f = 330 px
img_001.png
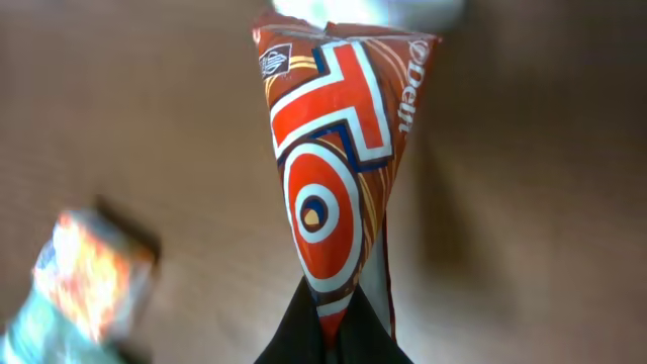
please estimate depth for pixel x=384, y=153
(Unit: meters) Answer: 0.078
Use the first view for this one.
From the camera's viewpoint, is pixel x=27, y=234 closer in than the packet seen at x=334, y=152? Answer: no
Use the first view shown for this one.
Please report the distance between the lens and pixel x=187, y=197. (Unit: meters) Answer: 0.224
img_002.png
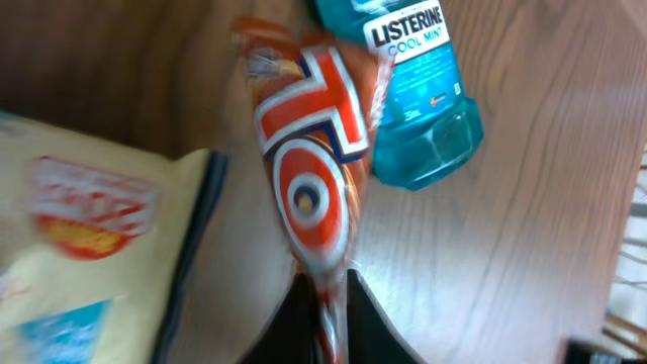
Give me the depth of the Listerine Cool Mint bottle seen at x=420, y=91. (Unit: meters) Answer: 0.176
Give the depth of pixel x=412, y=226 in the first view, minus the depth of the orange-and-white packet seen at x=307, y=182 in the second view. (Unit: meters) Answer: 0.099
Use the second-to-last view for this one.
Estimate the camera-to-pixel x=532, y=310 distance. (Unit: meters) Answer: 0.158
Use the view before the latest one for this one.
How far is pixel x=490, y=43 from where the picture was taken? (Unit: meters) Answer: 0.169
